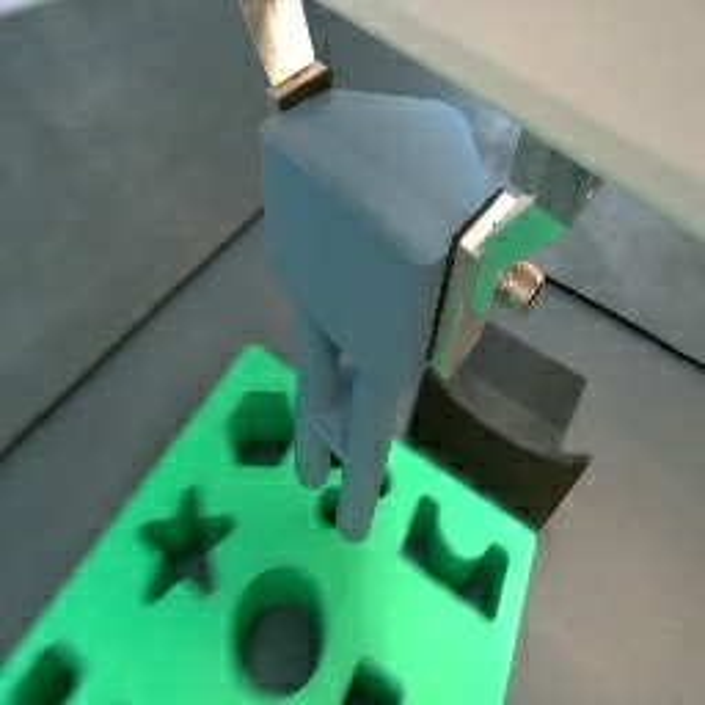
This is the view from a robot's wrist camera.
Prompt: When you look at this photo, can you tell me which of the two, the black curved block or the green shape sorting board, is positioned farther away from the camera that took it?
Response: black curved block

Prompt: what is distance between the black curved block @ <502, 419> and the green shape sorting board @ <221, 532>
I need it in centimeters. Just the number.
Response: 24

